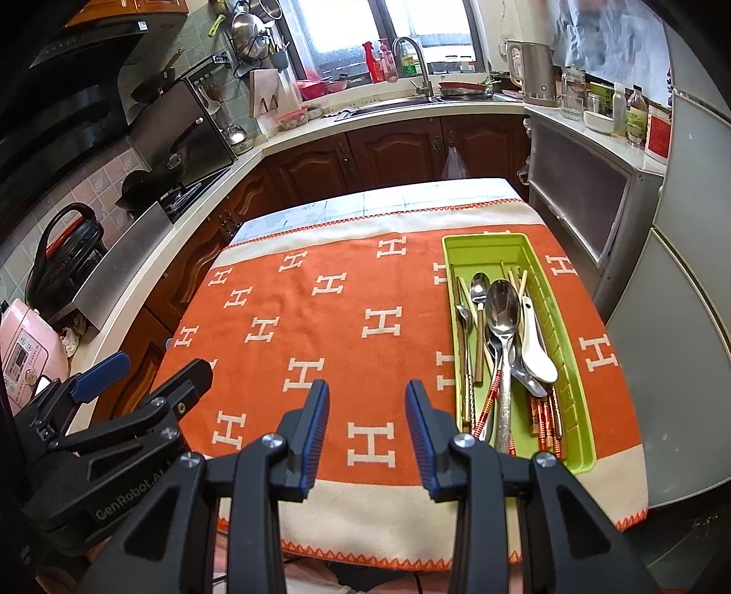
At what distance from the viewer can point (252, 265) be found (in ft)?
1.663

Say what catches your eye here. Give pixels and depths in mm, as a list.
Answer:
- utensils (505, 340): 261 mm
- green tray (574, 366): 197 mm

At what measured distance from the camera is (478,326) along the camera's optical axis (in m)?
0.293

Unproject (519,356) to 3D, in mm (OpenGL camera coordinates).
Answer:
(153, -42, -249)

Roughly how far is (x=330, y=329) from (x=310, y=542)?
0.252 m

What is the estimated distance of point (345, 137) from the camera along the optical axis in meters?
0.917

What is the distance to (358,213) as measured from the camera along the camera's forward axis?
0.545m

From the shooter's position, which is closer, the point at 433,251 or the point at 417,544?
the point at 417,544

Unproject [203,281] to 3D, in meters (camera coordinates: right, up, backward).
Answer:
(-0.347, 0.071, -0.522)

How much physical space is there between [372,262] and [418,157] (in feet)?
2.614

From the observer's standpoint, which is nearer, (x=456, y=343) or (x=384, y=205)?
(x=456, y=343)

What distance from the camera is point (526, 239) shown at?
12.40 inches

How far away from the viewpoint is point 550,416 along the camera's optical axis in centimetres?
20.8

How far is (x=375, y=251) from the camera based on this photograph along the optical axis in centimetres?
43.9

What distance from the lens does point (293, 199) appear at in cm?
112.5

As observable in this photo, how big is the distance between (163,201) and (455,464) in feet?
3.503

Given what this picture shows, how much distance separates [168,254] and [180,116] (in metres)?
0.657

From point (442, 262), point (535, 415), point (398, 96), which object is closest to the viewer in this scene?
point (535, 415)
